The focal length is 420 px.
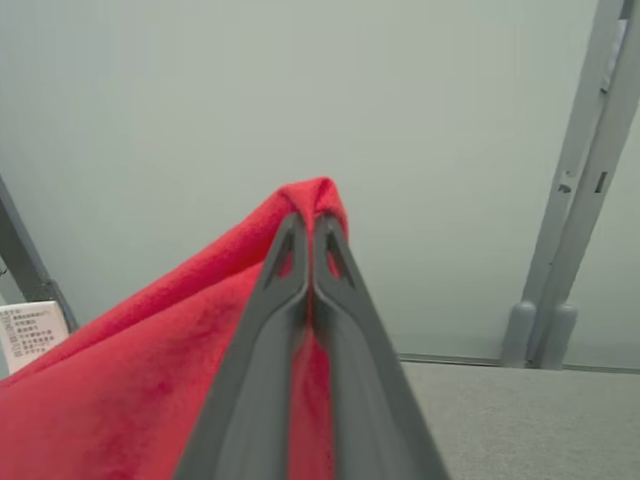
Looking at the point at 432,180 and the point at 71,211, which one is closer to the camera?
the point at 432,180

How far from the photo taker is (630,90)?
533 millimetres

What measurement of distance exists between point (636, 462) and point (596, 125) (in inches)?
15.89

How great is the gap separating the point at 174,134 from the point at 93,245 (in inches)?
12.19

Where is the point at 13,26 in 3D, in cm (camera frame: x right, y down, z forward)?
(-43.9, -30.6, 52.9)

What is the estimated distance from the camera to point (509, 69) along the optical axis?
20.72 inches

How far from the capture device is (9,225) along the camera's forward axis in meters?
0.75

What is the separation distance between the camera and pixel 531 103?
54.9 centimetres

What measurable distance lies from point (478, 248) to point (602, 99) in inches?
10.68

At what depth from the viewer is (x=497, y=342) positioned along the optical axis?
2.650 ft

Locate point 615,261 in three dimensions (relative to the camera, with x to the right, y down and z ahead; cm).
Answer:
(47.0, 3.4, 68.3)

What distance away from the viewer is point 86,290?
83.7 centimetres

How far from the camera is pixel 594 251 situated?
0.68m

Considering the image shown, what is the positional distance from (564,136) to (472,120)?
127 mm

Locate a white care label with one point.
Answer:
(29,335)

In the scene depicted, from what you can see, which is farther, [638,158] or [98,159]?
[98,159]

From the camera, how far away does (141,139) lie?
62.4 centimetres

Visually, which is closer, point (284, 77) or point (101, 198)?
point (284, 77)
